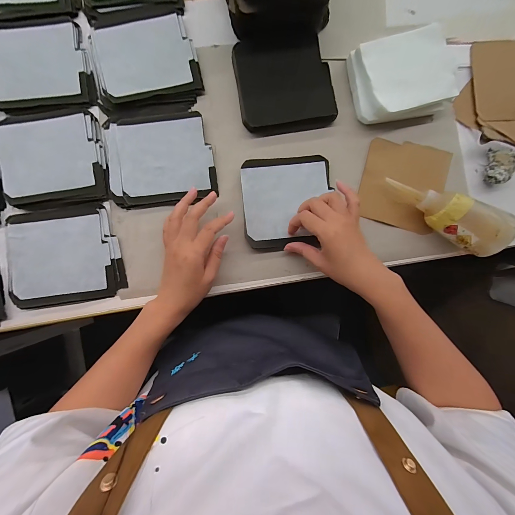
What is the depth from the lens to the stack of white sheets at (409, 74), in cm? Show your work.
Opposite edges: (350, 91), (456, 62)
Real span across the line of sight ≈ 16.3 cm
Span in the image = √((456 − 350)² + (91 − 62)²) = 110 px
Focal length ≈ 260 px
Depth = focal length × real span ÷ span in the image = 260 × 16.3 ÷ 110 = 38.5 cm
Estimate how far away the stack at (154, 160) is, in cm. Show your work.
Opposite edges: (108, 167), (213, 156)
Real span across the line of sight ≈ 15.7 cm
Span in the image = √((213 − 108)² + (167 − 156)²) = 106 px
Depth = focal length × real span ÷ span in the image = 260 × 15.7 ÷ 106 = 38.5 cm
